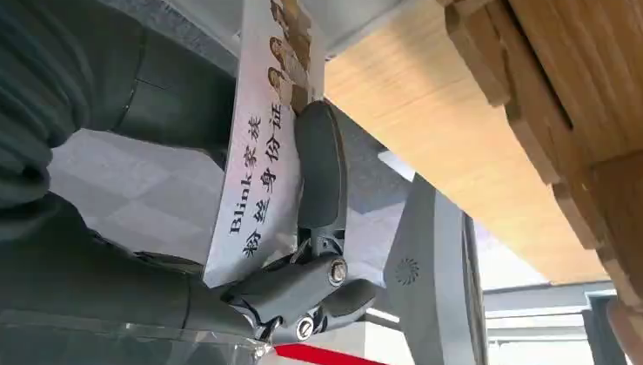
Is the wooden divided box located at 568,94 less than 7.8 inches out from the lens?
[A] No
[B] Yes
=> [B]
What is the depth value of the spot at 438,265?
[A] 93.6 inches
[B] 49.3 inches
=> [B]
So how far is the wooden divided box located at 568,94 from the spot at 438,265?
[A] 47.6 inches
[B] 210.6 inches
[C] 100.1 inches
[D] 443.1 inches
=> [A]
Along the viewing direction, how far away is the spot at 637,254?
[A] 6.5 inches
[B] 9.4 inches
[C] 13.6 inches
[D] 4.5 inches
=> [D]
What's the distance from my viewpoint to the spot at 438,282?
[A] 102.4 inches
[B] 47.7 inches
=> [B]
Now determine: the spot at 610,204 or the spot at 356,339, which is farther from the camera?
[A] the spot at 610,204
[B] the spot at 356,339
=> [B]
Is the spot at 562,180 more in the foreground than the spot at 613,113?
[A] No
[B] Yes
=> [B]
